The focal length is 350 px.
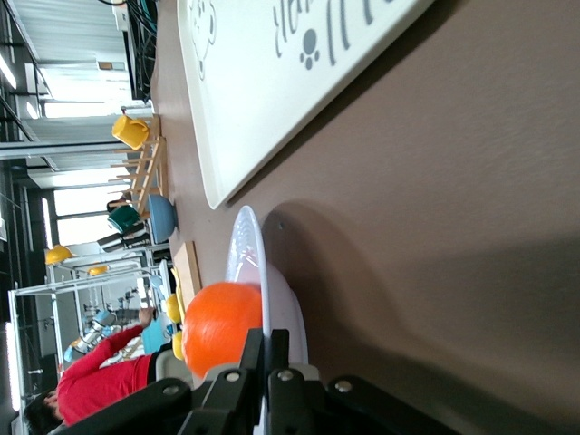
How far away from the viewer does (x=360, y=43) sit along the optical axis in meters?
0.142

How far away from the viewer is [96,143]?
124.6 cm

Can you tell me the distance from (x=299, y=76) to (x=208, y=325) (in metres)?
0.151

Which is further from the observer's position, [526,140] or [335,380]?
[335,380]

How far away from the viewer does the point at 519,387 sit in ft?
0.336

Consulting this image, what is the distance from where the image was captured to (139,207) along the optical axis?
106.1 centimetres

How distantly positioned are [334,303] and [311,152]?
0.282ft

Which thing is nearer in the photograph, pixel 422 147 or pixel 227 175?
pixel 422 147

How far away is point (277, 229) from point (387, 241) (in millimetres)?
124

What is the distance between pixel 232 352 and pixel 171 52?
1.969 ft

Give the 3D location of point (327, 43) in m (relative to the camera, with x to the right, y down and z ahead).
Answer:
(0.017, -0.082, 0.164)

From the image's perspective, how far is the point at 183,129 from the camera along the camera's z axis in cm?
61.6

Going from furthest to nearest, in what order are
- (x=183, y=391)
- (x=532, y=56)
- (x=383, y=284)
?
(x=383, y=284) → (x=183, y=391) → (x=532, y=56)

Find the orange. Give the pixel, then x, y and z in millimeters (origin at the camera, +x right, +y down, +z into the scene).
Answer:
(223,326), at (-40, 62, 202)

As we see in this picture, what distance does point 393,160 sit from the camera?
0.456ft

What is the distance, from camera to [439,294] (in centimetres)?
12.6

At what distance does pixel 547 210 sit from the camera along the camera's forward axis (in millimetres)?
89

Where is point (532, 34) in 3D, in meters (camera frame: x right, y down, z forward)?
(0.060, -0.046, 0.087)
